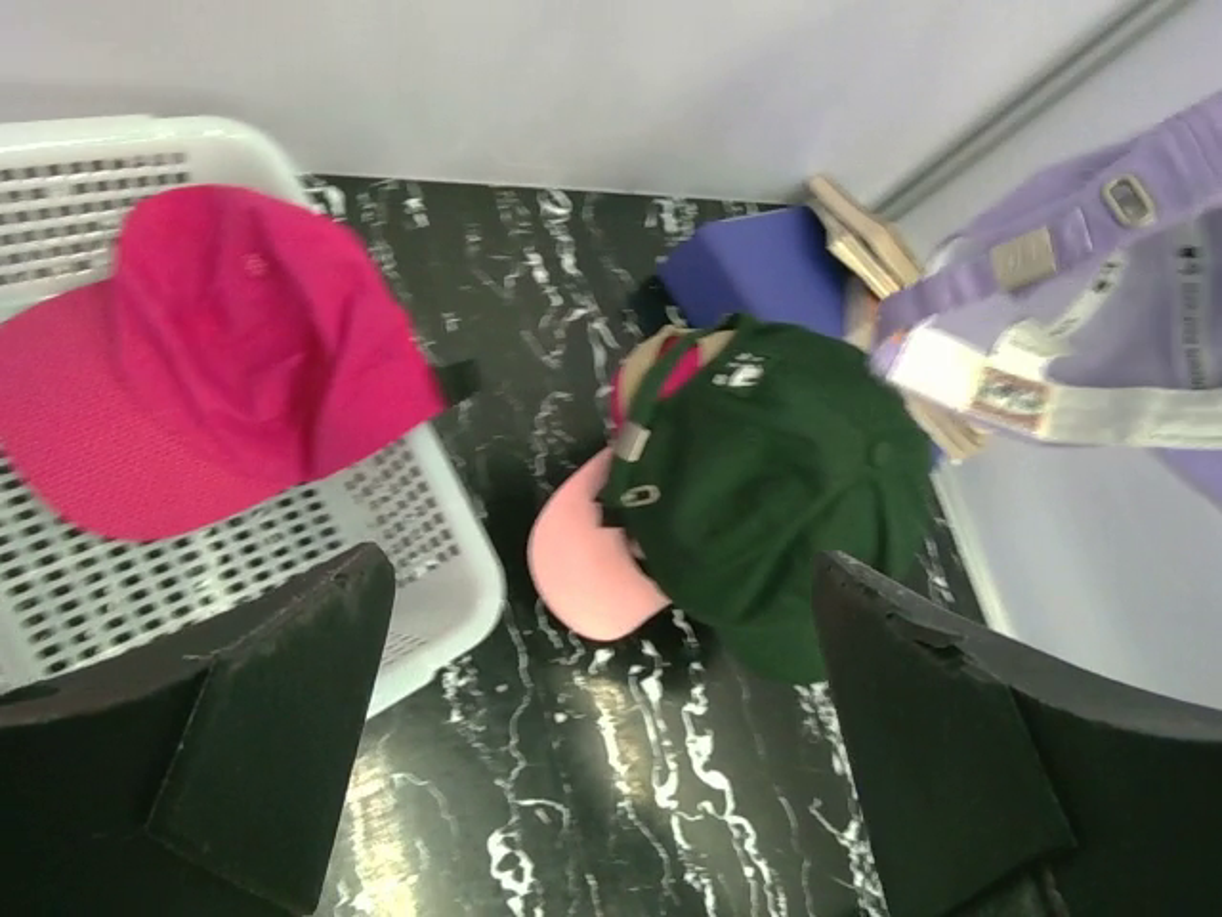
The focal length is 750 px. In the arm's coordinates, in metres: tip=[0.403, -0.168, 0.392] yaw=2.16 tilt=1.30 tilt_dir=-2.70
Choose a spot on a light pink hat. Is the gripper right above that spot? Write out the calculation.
Light pink hat: pixel (583, 554)
Where the gripper would land: (319, 705)
Gap right in the picture ≈ 0.146 m
Gap up in the picture ≈ 0.102 m
Picture right, in the arm's axes = (cos(yaw), sin(yaw)) = (cos(2.16), sin(2.16)) = (-0.556, 0.831)
Picture up, in the arm's axes = (-sin(yaw), cos(yaw)) = (-0.831, -0.556)
Move = gap right × picture right + gap up × picture up = 0.146 × (-0.556, 0.831) + 0.102 × (-0.831, -0.556) = (-0.166, 0.065) m
Goal = tip + move = (0.403, -0.168) + (-0.166, 0.065) = (0.237, -0.103) m
Distance to move = √((-0.166)² + 0.065²) = 0.178 m
Lined up (within 0.02 m)? 0.178 ≥ 0.02, so no
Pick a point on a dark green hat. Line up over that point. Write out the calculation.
Dark green hat: pixel (783, 495)
Where the gripper would land: (319, 705)
Gap right in the picture ≈ 0.178 m
Gap up in the picture ≈ 0.096 m
Picture right, in the arm's axes = (cos(yaw), sin(yaw)) = (cos(2.16), sin(2.16)) = (-0.556, 0.831)
Picture up, in the arm's axes = (-sin(yaw), cos(yaw)) = (-0.831, -0.556)
Move = gap right × picture right + gap up × picture up = 0.178 × (-0.556, 0.831) + 0.096 × (-0.831, -0.556) = (-0.179, 0.095) m
Goal = tip + move = (0.403, -0.168) + (-0.179, 0.095) = (0.224, -0.073) m
Distance to move = √((-0.179)² + 0.095²) = 0.203 m
Lined up already (within 0.02 m)? 0.203 ≥ 0.02, so no
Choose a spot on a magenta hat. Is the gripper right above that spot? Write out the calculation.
Magenta hat: pixel (209, 354)
Where the gripper would land: (319, 705)
Gap right in the picture ≈ -0.101 m
Gap up in the picture ≈ 0.190 m
Picture right, in the arm's axes = (cos(yaw), sin(yaw)) = (cos(2.16), sin(2.16)) = (-0.556, 0.831)
Picture up, in the arm's axes = (-sin(yaw), cos(yaw)) = (-0.831, -0.556)
Move = gap right × picture right + gap up × picture up = -0.101 × (-0.556, 0.831) + 0.190 × (-0.831, -0.556) = (-0.102, -0.190) m
Goal = tip + move = (0.403, -0.168) + (-0.102, -0.190) = (0.301, -0.358) m
Distance to move = √((-0.102)² + (-0.190)²) = 0.216 m
Lined up (within 0.02 m)? 0.216 ≥ 0.02, so no
